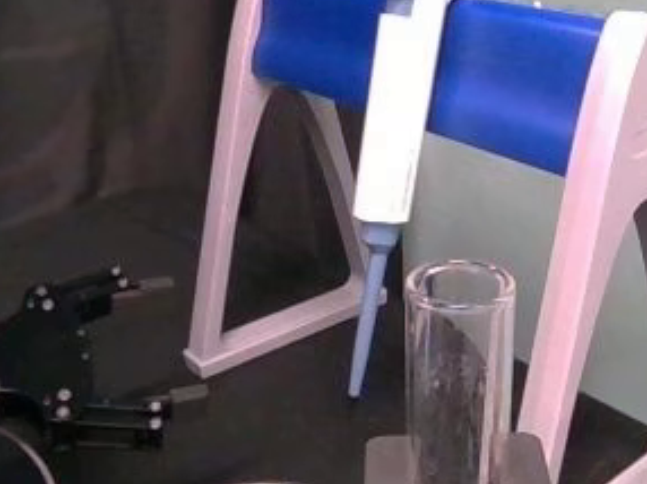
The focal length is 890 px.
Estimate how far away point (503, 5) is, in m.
0.420
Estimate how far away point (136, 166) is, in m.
0.941
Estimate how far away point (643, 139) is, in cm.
37.5
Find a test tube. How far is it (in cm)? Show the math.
Pixel: (449, 286)
Opposite edges: (412, 453), (498, 453)
Apparent span = 498 − 412 = 86 px
Actual span ≈ 1.4 cm
Depth = focal length × actual span ÷ apparent span = 890 × 1.4 ÷ 86 = 14.5 cm
